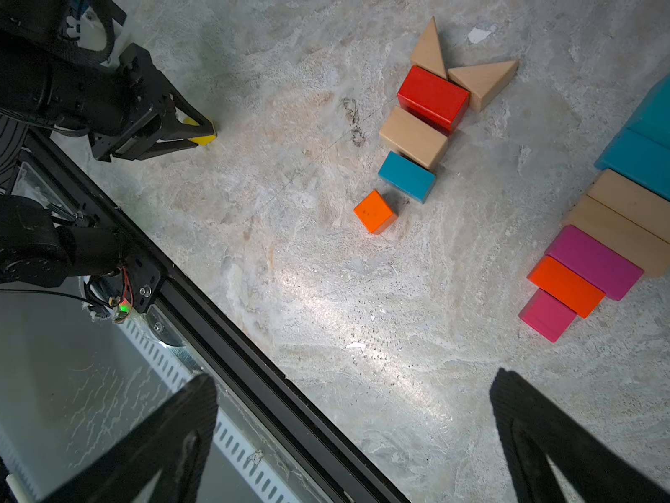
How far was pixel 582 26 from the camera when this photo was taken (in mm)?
243

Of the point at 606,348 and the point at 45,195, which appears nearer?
the point at 606,348

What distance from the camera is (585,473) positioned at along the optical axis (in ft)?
0.19

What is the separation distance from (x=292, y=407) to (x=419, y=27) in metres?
0.41

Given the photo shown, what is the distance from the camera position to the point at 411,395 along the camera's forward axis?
0.28 meters

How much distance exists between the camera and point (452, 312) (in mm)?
271

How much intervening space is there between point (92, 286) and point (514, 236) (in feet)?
1.91

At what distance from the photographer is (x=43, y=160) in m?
0.50

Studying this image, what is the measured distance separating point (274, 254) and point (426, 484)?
27.2cm

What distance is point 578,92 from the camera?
9.54 inches

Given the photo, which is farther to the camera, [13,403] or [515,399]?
[13,403]

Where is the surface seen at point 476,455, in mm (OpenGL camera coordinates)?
(133, -177, -259)

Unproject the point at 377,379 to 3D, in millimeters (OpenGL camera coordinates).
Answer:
(45, -123, -293)

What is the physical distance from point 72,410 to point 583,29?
797mm

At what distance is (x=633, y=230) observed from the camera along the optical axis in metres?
0.21

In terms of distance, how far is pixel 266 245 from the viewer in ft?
1.13

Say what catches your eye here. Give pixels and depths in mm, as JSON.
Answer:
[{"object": "orange cube", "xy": [374, 212], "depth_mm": 283}]

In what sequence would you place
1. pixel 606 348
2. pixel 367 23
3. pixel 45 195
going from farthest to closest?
pixel 45 195
pixel 367 23
pixel 606 348
